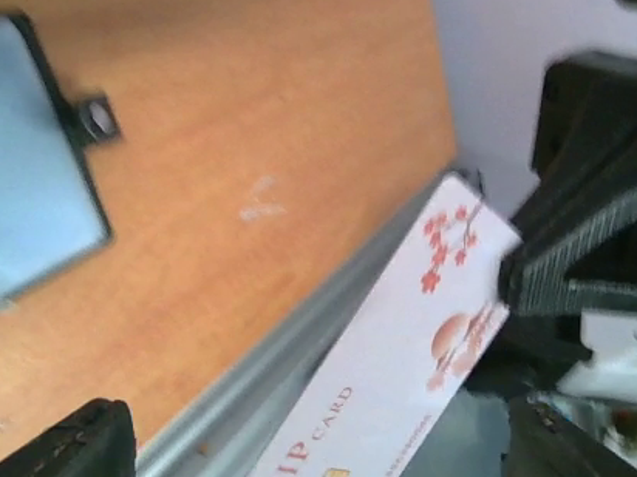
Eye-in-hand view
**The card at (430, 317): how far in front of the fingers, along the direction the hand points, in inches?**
1.9 inches

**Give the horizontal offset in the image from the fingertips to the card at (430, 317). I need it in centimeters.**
right by 2.6 centimeters

